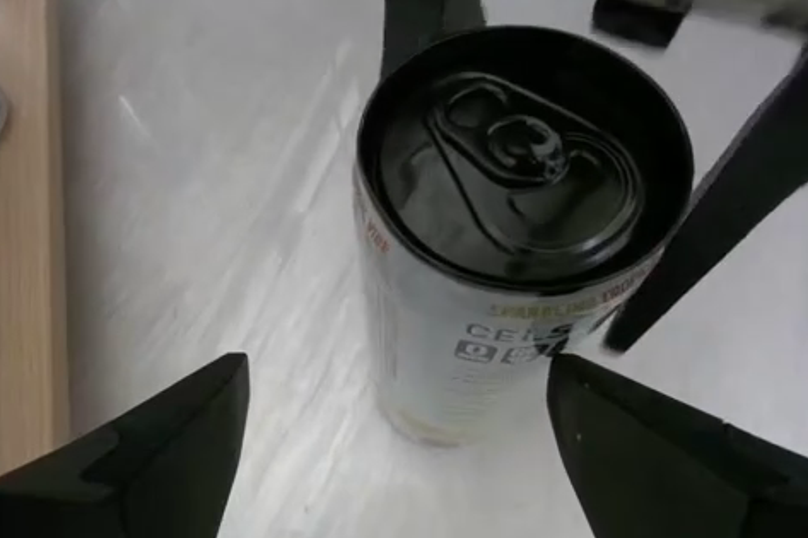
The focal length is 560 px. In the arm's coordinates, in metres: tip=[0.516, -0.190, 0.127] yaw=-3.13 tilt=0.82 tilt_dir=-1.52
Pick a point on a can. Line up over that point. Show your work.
Can: at (521, 222)
Spot straight below the gripper: (380, 466)
Offset right in the image ≈ 0.024 m
Offset up in the image ≈ 0.022 m
Image right, in the arm's axes = (cos(yaw), sin(yaw)) = (cos(-3.13), sin(-3.13)) = (-1.000, -0.012)
Image up, in the arm's axes = (-sin(yaw), cos(yaw)) = (0.012, -1.000)
Move = offset right * image right + offset up * image up = 0.024 * (-1.000, -0.012) + 0.022 * (0.012, -1.000) = (-0.024, -0.022) m
Goal = tip + move = (0.516, -0.190) + (-0.024, -0.022) = (0.492, -0.212) m
Distance to move = sqrt((-0.024)^2 + (-0.022)^2) = 0.033 m
Lined up to begin with (within 0.02 m)? 0.033 >= 0.02, so no
